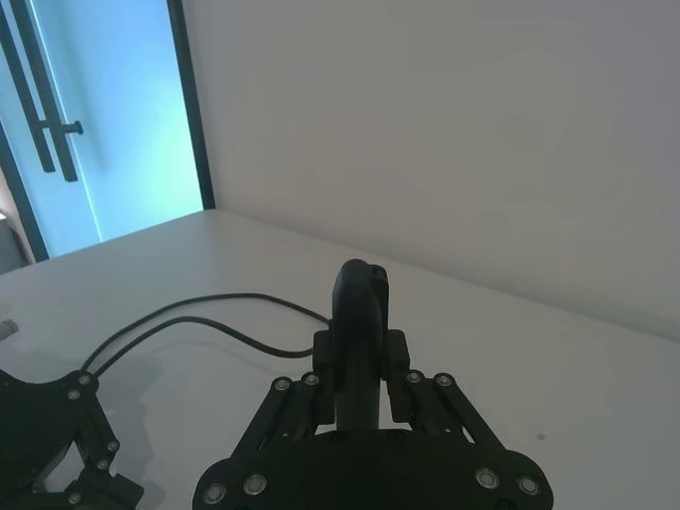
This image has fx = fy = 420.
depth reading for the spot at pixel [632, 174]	0.389 m
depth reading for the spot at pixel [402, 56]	0.482 m
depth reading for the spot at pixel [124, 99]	0.959 m
